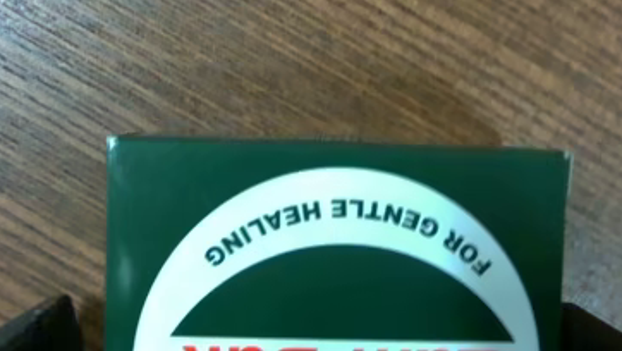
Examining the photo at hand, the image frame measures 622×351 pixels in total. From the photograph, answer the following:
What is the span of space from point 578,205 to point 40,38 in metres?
0.104

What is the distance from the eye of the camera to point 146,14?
0.326 ft

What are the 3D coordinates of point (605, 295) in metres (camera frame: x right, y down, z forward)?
(0.056, 0.023, 0.108)

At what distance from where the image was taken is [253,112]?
101 millimetres

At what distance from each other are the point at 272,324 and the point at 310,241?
0.040 ft

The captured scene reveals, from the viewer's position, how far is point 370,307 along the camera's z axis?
7.7 cm

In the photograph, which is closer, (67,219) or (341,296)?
(341,296)

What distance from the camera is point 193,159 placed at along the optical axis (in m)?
0.075

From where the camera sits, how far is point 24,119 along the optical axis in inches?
3.96

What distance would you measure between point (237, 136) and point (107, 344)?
0.040m

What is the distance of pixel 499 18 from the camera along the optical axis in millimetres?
101

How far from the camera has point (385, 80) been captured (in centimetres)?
10.1

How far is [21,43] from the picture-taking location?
0.325 ft

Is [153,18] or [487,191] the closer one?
[487,191]

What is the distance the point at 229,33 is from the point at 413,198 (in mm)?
47

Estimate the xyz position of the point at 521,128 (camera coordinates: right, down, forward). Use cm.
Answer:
(4.0, -0.9, 10.4)

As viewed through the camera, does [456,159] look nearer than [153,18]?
Yes

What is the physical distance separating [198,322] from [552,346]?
0.049m

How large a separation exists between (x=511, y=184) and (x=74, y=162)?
0.075 m

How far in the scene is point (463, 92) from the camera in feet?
0.335

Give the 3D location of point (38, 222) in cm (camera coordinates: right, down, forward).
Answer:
(-4.9, 0.8, 10.3)
